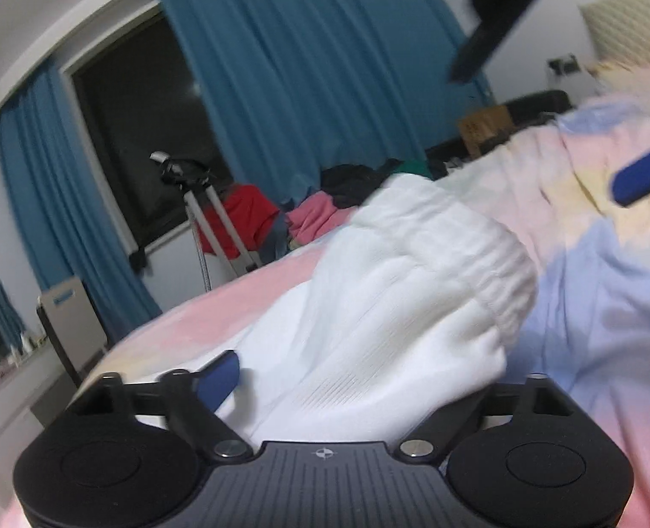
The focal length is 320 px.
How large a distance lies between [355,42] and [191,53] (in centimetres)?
86.7

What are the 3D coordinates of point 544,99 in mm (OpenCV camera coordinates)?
(1023, -787, 1091)

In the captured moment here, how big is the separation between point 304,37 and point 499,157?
4.429 ft

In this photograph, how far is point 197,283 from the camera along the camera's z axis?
1731mm

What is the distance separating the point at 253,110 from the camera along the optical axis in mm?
1448

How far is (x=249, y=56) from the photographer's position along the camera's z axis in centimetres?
137.6

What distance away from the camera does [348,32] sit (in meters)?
1.381

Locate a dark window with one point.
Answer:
(139, 123)

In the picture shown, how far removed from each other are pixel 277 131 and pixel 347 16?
76.2 centimetres

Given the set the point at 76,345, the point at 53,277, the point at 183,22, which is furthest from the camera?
the point at 53,277

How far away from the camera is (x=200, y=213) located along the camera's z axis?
3.972 ft

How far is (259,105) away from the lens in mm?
1447

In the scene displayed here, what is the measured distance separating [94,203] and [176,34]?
1066 mm

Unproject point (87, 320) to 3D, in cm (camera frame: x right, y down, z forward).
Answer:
(-114.8, 25.7, 122.0)

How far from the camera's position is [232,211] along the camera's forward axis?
4.237 ft

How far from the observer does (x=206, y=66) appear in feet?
4.486

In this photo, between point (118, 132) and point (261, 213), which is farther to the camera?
point (118, 132)

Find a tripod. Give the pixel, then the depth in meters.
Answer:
(211, 221), 1.310 meters

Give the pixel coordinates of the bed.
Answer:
(599, 289)

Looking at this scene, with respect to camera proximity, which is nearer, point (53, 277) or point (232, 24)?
point (232, 24)
